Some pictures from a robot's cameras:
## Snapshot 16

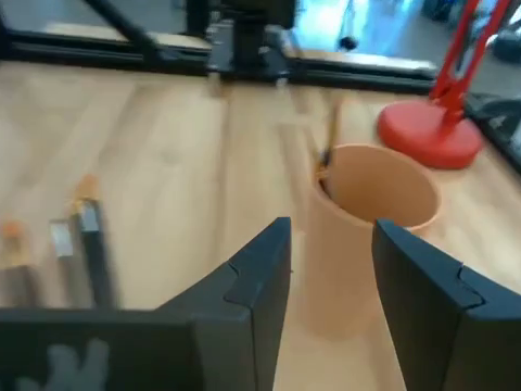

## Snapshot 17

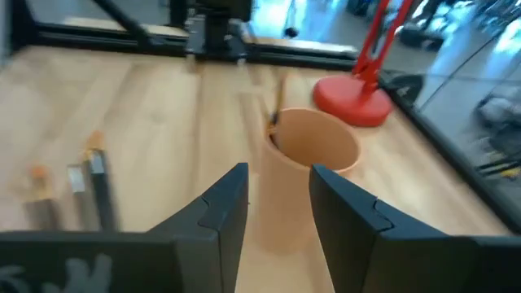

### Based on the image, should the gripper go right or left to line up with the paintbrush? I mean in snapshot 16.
left

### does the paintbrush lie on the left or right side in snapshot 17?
left

